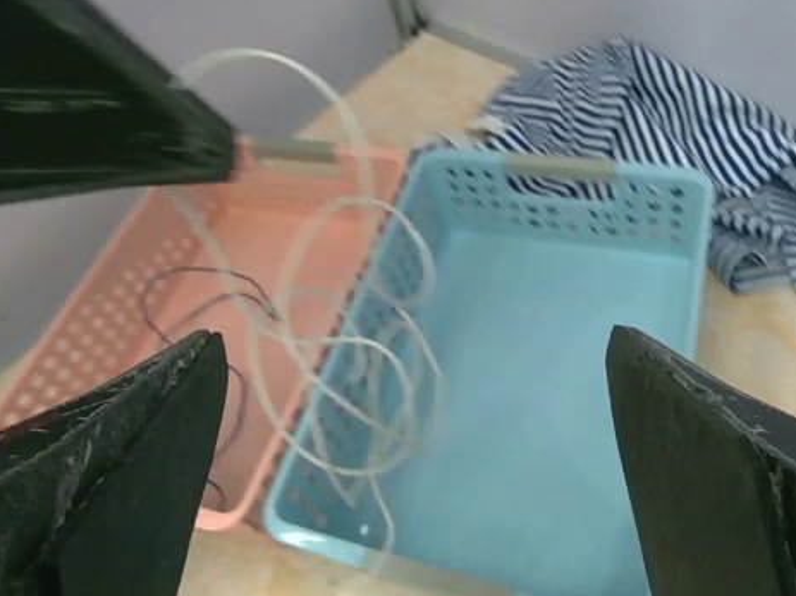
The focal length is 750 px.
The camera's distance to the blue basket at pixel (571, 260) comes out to 569 millimeters.
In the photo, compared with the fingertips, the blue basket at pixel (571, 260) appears higher.
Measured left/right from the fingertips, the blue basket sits 107 millimeters right.
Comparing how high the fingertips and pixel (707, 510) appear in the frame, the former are higher.
